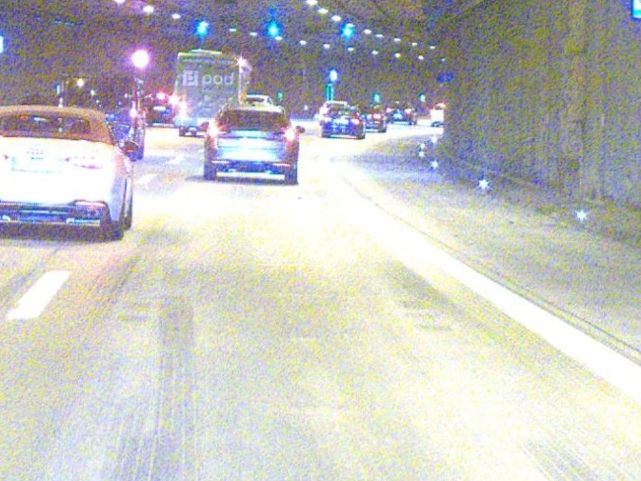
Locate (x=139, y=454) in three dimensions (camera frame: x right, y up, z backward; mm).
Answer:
(-776, -913, -14008)

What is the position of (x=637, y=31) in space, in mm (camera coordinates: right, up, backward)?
(4898, 3201, -50419)

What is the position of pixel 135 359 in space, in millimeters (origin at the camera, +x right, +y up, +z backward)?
(-1064, -678, -18792)

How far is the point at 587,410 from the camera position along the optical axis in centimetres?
1633

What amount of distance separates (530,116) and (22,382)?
177 ft

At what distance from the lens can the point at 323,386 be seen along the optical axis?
56.7 feet

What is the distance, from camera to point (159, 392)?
16800 mm

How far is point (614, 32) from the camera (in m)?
53.5

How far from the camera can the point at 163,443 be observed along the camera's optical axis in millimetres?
14310

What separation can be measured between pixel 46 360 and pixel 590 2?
39.9 m

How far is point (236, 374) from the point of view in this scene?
18134mm

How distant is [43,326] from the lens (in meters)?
21.1

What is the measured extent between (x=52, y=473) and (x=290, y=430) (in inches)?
90.6

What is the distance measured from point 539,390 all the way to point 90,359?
279 centimetres

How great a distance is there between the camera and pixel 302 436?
48.5 feet

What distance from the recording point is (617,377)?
1853cm
